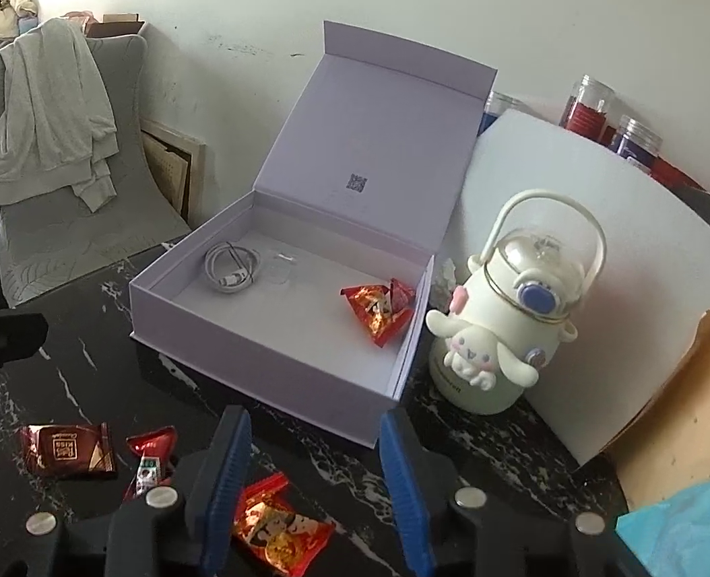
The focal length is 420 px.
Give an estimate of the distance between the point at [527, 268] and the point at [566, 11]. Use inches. 17.8
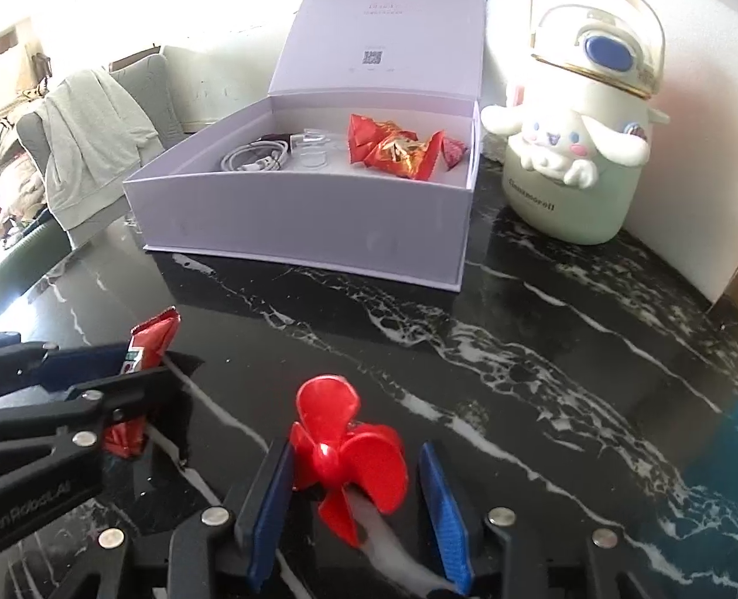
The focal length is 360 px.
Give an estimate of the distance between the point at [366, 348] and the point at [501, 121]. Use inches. 6.1
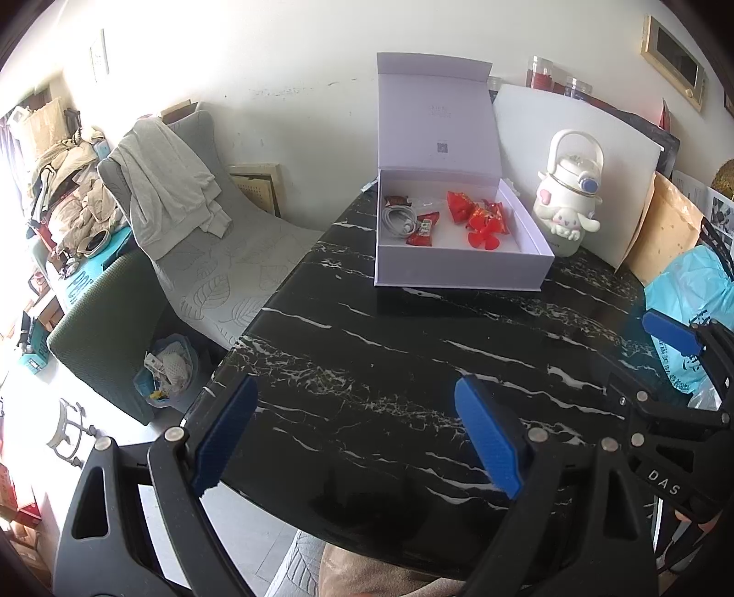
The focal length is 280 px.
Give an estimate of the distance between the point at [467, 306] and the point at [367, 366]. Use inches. 5.5
